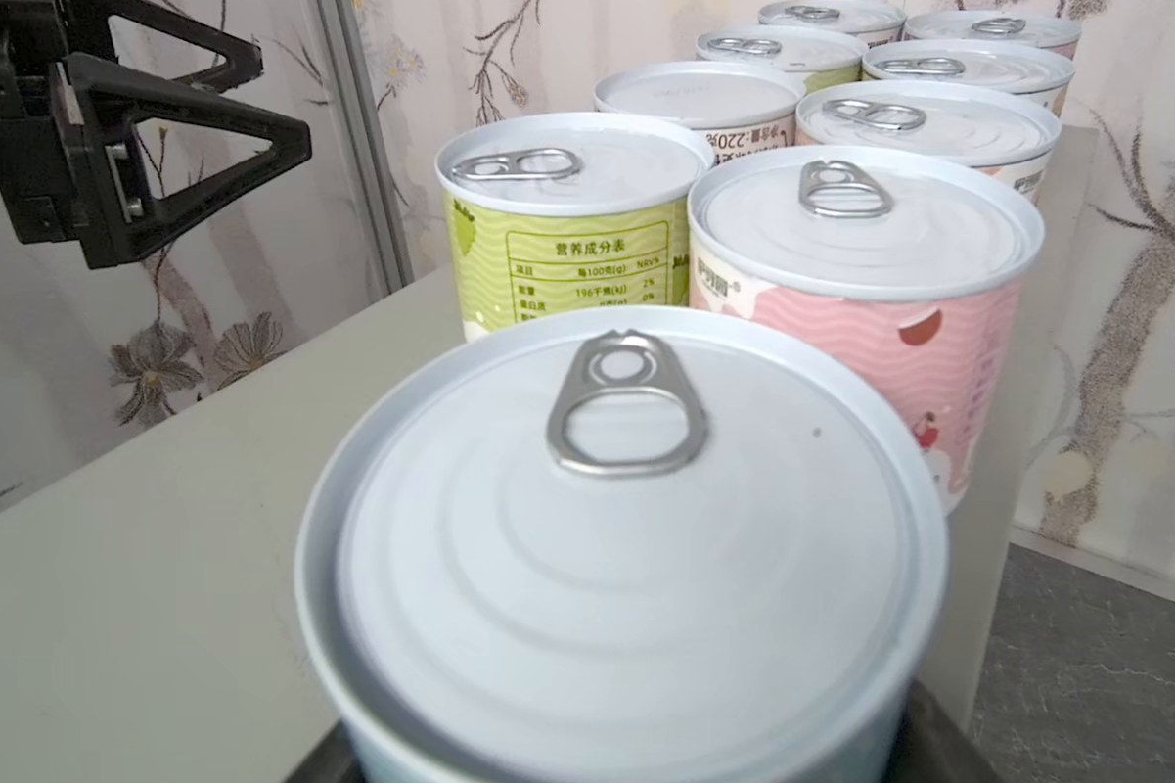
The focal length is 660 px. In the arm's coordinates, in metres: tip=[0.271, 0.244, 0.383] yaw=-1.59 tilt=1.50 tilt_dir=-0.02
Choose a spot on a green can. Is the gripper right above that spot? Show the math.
Green can: at (610, 201)
Going straight down, the gripper lands at: (632, 721)
Offset right in the image ~ -0.003 m
Offset up in the image ~ 0.090 m
Image right, in the arm's axes = (cos(yaw), sin(yaw)) = (cos(-1.59), sin(-1.59)) = (-0.019, -1.000)
Image up, in the arm's axes = (-sin(yaw), cos(yaw)) = (1.000, -0.019)
Move = offset right * image right + offset up * image up = -0.003 * (-0.019, -1.000) + 0.090 * (1.000, -0.019) = (0.090, 0.001) m
New position = tip + move = (0.271, 0.244) + (0.090, 0.001) = (0.361, 0.245) m
Distance to move = sqrt(0.090**2 + 0.001**2) = 0.090 m
Lined up (within 0.02 m)? 0.090 >= 0.02, so no
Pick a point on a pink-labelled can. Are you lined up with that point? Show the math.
Pink-labelled can: at (982, 127)
Going straight down, the gripper lands at: (632, 721)
Offset right in the image ~ 0.106 m
Offset up in the image ~ 0.143 m
Image right, in the arm's axes = (cos(yaw), sin(yaw)) = (cos(-1.59), sin(-1.59)) = (-0.019, -1.000)
Image up, in the arm's axes = (-sin(yaw), cos(yaw)) = (1.000, -0.019)
Move = offset right * image right + offset up * image up = 0.106 * (-0.019, -1.000) + 0.143 * (1.000, -0.019) = (0.141, -0.109) m
New position = tip + move = (0.271, 0.244) + (0.141, -0.109) = (0.412, 0.135) m
Distance to move = sqrt(0.141**2 + (-0.109)**2) = 0.178 m
Lined up (within 0.02 m)? 0.178 >= 0.02, so no
